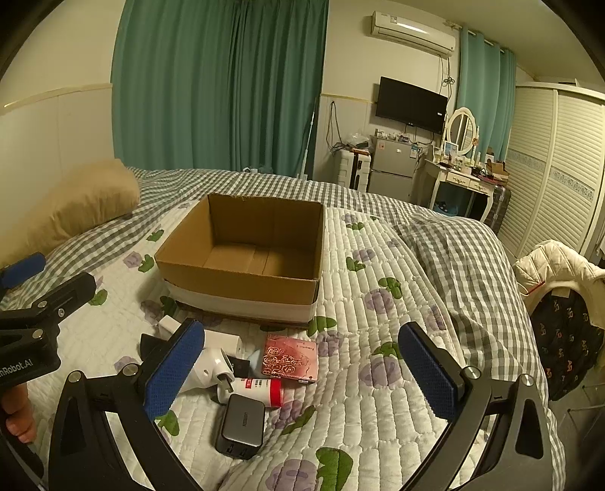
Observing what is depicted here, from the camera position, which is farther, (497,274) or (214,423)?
(497,274)

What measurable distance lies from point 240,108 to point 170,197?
2096mm

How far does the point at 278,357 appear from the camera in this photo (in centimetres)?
27.5

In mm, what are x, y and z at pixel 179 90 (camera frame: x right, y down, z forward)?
(-862, -1152, 1164)

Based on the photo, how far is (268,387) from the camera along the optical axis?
0.773ft

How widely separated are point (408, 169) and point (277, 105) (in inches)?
57.52

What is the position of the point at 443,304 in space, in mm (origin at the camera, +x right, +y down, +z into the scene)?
(183, 65, 257)

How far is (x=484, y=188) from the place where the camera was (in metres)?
1.718

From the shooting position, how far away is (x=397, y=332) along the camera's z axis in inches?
10.13

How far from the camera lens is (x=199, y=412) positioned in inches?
8.16

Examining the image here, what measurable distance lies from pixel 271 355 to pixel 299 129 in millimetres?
2387

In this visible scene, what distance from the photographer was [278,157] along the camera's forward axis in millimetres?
2343

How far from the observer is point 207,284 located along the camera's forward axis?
27.7 cm

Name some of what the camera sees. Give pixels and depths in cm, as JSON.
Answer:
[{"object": "box", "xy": [241, 261], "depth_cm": 43.3}, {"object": "soft quilt", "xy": [378, 378], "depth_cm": 20.3}]

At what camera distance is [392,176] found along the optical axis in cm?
193.3

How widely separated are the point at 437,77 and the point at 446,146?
0.795 meters

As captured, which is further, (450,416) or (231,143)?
(231,143)

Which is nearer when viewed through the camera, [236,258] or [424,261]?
[424,261]
